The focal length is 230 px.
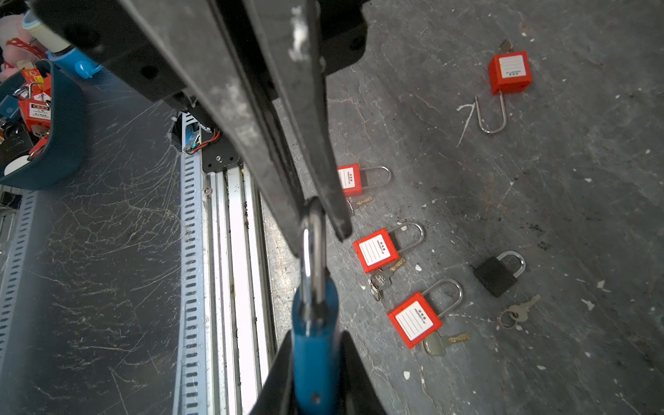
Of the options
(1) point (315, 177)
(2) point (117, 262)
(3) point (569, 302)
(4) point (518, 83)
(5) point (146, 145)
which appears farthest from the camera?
(5) point (146, 145)

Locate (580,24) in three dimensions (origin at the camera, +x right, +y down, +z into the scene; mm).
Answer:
(364, -237, 324)

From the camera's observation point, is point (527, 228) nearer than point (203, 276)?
Yes

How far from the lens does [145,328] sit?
34.4 cm

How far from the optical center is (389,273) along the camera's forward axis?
0.957ft

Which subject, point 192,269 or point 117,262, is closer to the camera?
point 192,269

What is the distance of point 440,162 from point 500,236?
110 millimetres

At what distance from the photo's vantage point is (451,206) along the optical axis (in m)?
0.299

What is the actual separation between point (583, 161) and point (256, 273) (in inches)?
17.15

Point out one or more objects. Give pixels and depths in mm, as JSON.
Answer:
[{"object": "loose silver key", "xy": [517, 311], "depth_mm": 254}, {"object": "black padlock", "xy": [494, 275], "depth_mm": 261}]

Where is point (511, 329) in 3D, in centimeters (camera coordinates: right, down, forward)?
(21.1, 12.4, 25.4)

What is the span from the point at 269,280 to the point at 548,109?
0.429 metres

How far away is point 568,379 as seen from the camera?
0.234 metres

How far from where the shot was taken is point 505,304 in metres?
0.261

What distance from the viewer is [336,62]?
111mm

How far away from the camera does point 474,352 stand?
10.04 inches

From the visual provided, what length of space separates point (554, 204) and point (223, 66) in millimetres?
375

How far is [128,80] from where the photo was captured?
0.087 metres
